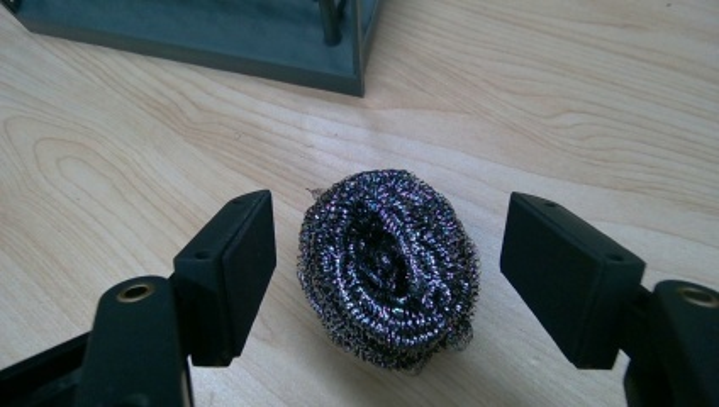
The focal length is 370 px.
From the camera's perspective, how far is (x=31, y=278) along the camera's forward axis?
6.40 inches

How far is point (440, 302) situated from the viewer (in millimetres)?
103

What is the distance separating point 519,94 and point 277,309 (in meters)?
0.152

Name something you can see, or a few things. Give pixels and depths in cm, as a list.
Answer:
- steel wool scourer (385, 267): 10.8 cm

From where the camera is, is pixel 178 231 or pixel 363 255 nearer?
pixel 363 255

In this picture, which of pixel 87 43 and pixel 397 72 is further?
pixel 87 43

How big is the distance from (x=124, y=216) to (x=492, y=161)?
0.172 meters

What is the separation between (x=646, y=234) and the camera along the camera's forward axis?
0.149m

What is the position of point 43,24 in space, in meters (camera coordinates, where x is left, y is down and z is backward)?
(0.192, -0.108, -0.223)

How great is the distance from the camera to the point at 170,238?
165mm

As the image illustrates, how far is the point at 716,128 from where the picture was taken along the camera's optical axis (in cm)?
16.6

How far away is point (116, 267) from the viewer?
162 mm

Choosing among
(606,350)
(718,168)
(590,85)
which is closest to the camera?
(606,350)

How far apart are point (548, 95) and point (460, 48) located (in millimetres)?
52

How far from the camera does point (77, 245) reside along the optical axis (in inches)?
6.60

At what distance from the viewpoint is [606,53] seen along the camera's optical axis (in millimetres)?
189

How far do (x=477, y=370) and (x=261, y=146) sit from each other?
5.34 inches

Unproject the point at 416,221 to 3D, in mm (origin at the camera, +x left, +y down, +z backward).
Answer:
(-18, 6, -114)
